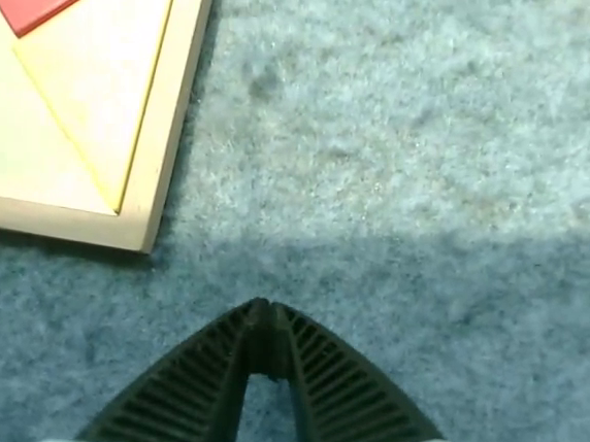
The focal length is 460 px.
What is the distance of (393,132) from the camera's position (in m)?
0.147

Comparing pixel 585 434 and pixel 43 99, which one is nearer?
pixel 585 434

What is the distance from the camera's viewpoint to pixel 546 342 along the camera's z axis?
13.3 cm

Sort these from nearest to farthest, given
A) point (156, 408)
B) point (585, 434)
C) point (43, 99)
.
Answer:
1. point (156, 408)
2. point (585, 434)
3. point (43, 99)

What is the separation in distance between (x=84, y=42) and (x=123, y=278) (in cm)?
7.7

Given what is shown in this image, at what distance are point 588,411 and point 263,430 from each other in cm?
9.1

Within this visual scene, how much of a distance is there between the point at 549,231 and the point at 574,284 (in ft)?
0.055

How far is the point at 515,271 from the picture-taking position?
13.7 cm

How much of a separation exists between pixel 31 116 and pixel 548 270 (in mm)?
168

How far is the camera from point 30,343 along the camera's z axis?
0.142 m

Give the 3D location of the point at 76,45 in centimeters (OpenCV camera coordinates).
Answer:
(-7.0, -5.6, 15.1)

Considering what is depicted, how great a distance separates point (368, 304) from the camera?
13.8 cm

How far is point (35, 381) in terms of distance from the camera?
5.50 inches

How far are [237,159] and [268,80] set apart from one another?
0.093 feet

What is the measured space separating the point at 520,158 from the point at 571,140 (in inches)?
0.66

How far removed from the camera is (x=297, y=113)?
0.494ft

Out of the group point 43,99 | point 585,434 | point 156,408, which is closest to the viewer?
point 156,408

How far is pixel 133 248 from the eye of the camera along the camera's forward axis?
13.7 centimetres

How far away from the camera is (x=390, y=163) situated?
145mm

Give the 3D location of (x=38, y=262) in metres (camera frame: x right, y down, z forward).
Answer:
(-0.080, 0.013, 0.147)

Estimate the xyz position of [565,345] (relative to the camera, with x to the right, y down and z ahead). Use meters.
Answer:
(0.077, 0.036, 0.132)

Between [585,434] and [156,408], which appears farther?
[585,434]
